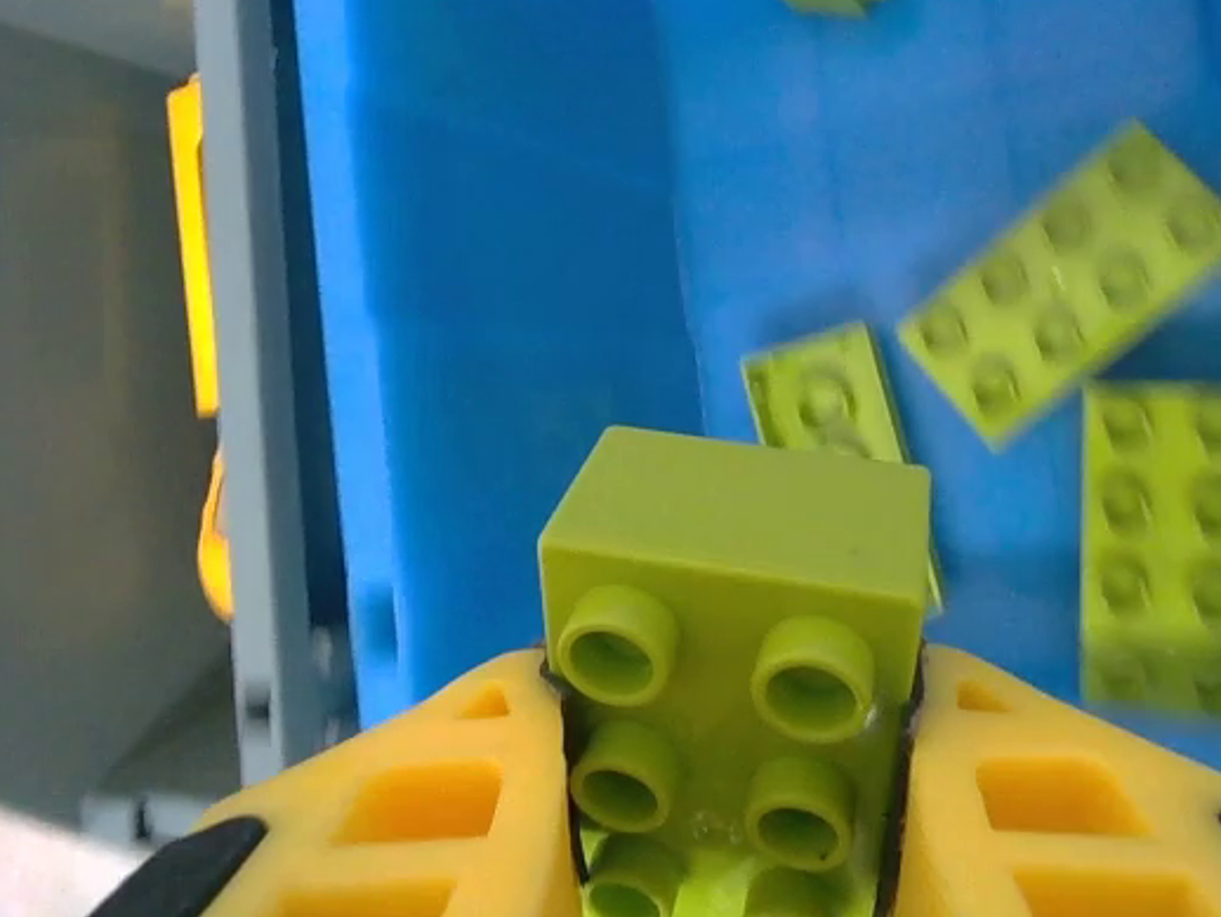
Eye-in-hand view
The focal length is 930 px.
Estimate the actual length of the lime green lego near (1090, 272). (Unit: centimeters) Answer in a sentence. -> The real-world length of the lime green lego near (1090, 272) comes to approximately 6.3 centimeters.
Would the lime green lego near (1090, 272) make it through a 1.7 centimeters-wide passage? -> nope
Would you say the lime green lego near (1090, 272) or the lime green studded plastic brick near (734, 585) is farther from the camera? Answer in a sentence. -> Comparing the lime green lego near (1090, 272) with the lime green studded plastic brick near (734, 585), the object at greater depth is the lime green lego.
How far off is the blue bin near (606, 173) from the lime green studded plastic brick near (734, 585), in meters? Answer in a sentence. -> The lime green studded plastic brick near (734, 585) and the blue bin near (606, 173) sit about 0.152 meters from each other.
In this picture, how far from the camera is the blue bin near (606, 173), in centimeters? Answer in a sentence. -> The blue bin near (606, 173) lies at roughly 21.1 centimeters from the camera.
